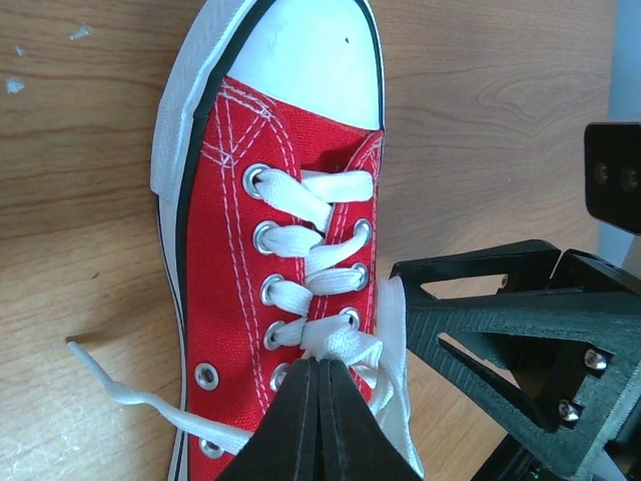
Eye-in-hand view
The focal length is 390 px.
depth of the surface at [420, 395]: 0.27 metres
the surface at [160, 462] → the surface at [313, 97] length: 0.14 metres
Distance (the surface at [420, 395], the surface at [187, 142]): 0.23 metres
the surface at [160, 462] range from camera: 0.15 metres
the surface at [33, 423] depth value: 0.12 metres
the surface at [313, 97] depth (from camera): 0.12 metres
